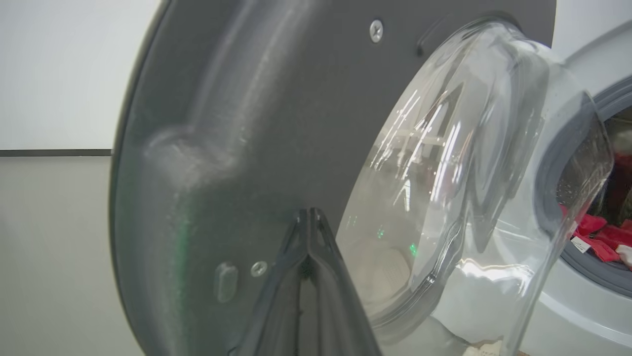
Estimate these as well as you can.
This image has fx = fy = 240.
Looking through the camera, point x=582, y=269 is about 13.6 in away.
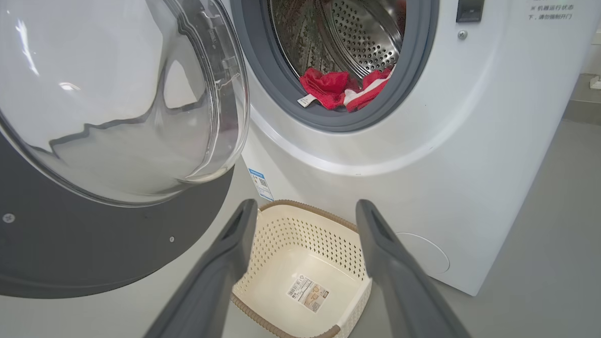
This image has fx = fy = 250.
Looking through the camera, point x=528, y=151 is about 9.5 in away.
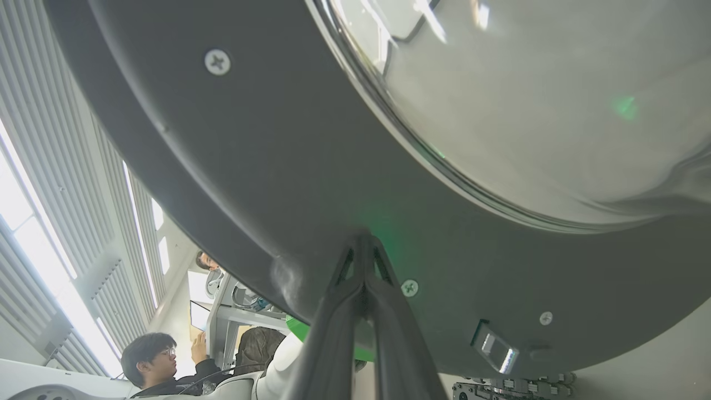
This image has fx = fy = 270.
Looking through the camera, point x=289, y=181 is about 4.2 in away.
